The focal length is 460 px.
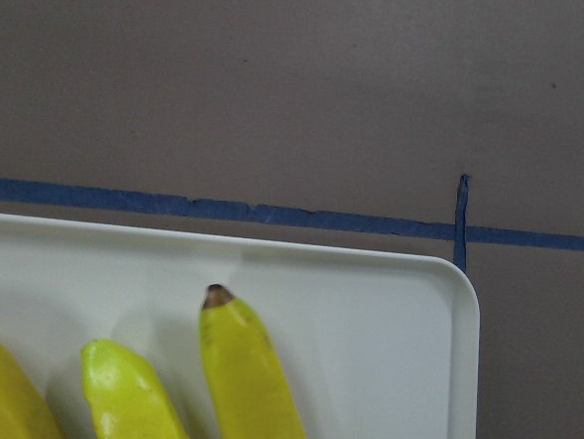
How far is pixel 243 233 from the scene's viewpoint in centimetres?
24.1

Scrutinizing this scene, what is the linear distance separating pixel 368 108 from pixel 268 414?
0.573 feet

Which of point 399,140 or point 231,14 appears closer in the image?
point 231,14

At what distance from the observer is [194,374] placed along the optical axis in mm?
226

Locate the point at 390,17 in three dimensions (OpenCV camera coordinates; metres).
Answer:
(0.060, -0.124, 0.281)

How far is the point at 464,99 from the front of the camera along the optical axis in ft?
0.966

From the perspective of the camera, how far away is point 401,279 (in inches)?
10.47

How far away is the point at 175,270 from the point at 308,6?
0.165 meters

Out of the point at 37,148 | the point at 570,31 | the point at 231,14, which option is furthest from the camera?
the point at 570,31

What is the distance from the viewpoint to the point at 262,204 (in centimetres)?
24.6

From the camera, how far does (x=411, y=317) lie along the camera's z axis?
26.7cm

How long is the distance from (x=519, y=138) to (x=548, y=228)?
65 mm

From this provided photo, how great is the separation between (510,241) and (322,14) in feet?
0.607

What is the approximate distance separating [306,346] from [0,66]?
199 millimetres

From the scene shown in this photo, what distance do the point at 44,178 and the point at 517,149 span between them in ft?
0.922

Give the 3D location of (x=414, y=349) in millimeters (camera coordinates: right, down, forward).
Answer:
(71, 75, 266)

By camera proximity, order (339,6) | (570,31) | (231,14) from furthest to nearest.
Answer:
(570,31) → (339,6) → (231,14)

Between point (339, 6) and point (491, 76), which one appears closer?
point (339, 6)

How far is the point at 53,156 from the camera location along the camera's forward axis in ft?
0.706

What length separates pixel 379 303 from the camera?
0.856ft

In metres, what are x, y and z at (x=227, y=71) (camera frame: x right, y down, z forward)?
(-0.034, -0.078, 0.245)

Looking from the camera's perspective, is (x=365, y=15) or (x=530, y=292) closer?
(x=365, y=15)

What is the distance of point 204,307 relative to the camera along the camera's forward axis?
0.201 meters
